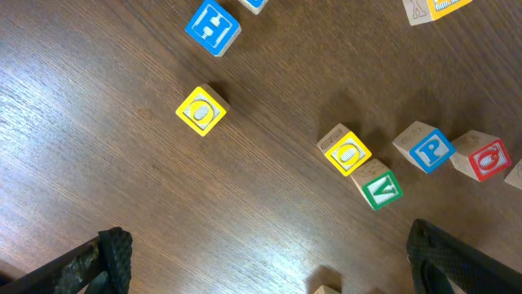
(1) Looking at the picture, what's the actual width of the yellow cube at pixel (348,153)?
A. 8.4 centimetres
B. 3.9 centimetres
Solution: B. 3.9 centimetres
